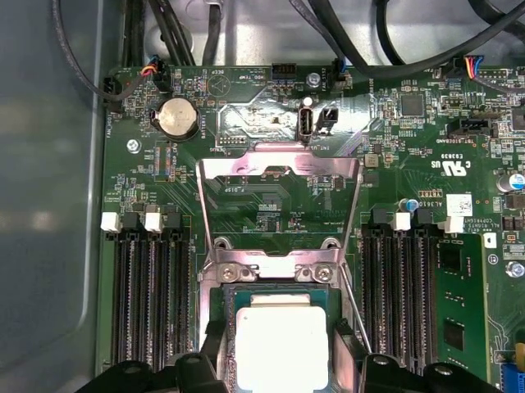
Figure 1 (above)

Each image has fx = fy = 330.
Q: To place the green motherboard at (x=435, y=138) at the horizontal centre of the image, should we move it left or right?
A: left
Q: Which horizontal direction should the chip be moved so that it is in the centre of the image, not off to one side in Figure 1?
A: left
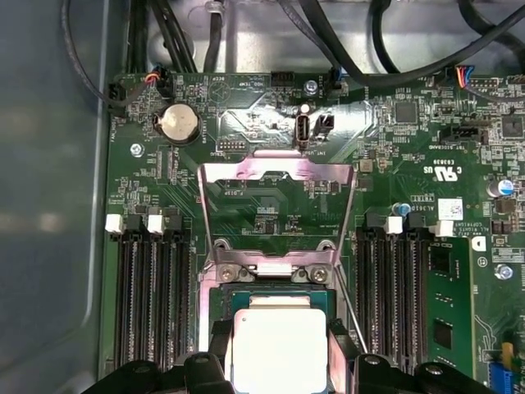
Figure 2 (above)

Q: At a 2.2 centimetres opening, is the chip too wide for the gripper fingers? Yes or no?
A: no
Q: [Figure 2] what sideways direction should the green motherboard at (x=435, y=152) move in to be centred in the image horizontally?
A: left
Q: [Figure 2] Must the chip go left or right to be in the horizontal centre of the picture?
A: left
